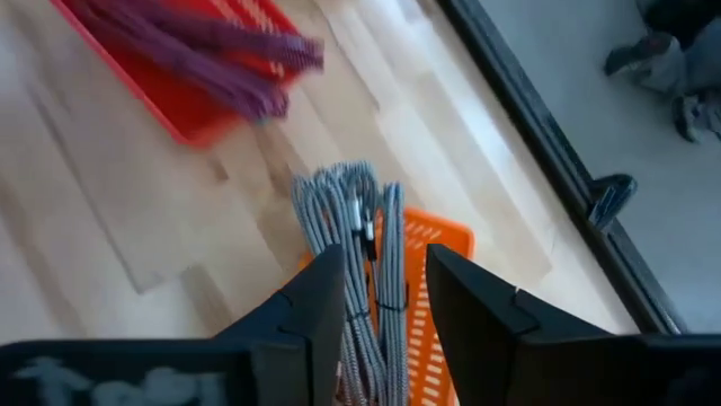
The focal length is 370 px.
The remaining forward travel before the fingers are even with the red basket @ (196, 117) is 7.1 inches.
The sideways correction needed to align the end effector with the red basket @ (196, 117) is 5.2 inches left.
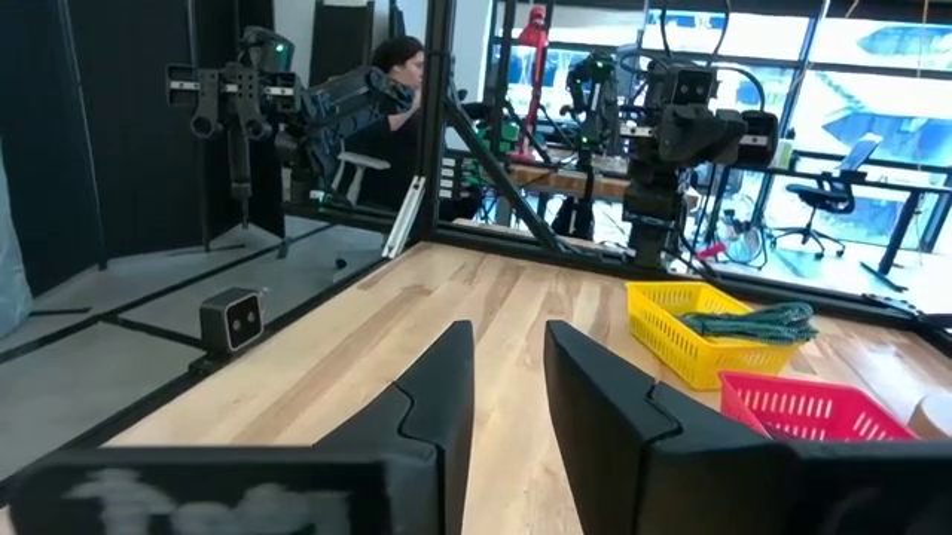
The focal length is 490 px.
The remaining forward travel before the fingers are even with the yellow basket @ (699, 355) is 11.3 inches.
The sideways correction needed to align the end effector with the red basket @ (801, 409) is 9.7 inches right.
